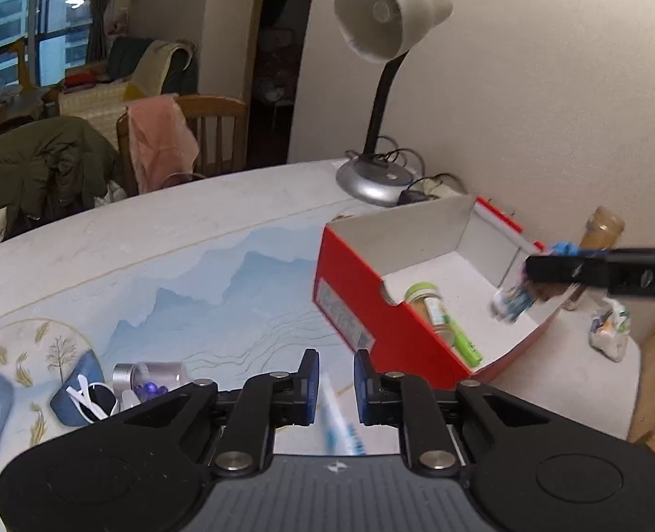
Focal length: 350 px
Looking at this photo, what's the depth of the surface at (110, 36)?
about 296.5 cm
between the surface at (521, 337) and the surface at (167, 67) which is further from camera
the surface at (167, 67)
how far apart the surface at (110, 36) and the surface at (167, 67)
about 284.7 cm
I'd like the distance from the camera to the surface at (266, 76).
about 323.1 cm
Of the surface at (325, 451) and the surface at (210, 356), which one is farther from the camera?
the surface at (210, 356)
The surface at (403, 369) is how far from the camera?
about 30.2 cm
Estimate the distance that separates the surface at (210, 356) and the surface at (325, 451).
about 15.0 cm
